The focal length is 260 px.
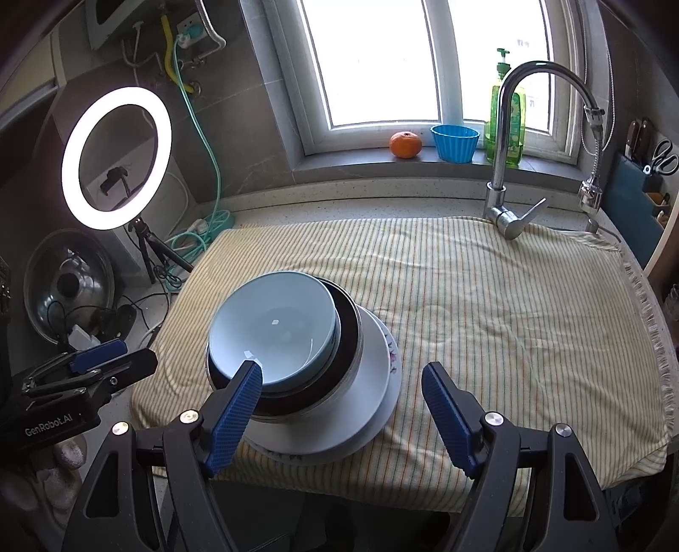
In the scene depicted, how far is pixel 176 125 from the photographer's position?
0.497 m

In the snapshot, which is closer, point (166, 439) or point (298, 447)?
point (166, 439)

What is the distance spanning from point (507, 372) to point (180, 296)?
545mm

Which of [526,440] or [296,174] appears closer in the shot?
[526,440]

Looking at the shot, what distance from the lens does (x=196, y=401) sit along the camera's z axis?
30.1cm

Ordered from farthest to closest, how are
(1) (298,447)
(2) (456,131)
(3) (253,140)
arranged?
(3) (253,140) > (2) (456,131) > (1) (298,447)

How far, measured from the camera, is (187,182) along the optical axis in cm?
65.4

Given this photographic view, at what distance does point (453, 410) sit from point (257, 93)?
645mm

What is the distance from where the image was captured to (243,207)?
68.5 cm

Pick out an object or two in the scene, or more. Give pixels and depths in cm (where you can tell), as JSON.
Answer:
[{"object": "light blue bowl", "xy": [273, 328], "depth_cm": 21.7}, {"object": "bottom plate", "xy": [394, 361]}, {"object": "striped towel", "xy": [488, 305], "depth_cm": 30.9}, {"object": "wall sockets", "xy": [188, 32]}, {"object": "white plate", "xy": [374, 381], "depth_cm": 22.8}, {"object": "dark bowl", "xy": [346, 336], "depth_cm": 20.5}]

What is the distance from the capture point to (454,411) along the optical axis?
0.078m

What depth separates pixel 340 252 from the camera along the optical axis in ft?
1.404

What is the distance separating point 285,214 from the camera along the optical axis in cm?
62.4

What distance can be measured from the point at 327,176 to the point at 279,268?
295 mm

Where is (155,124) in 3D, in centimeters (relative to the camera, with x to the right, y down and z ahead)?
(-35.1, -32.3, 32.1)

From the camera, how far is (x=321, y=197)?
623mm

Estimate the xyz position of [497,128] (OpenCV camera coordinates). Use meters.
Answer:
(0.241, -0.258, 0.290)

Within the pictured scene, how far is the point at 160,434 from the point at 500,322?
1.144 ft
